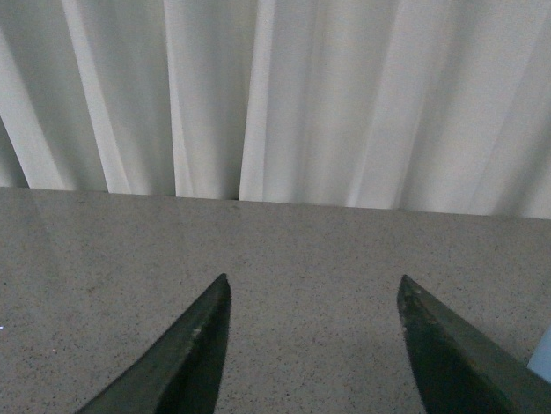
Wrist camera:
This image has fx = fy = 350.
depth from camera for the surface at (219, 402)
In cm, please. About 33.0 centimeters.
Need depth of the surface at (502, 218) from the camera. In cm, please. Somewhere near 63.8 centimeters.
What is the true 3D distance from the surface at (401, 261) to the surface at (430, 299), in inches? ~18.3 inches
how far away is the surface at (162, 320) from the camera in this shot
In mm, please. 418 millimeters, roughly.
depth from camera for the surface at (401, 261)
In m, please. It's 0.523 meters away.
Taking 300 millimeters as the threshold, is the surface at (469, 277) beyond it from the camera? yes
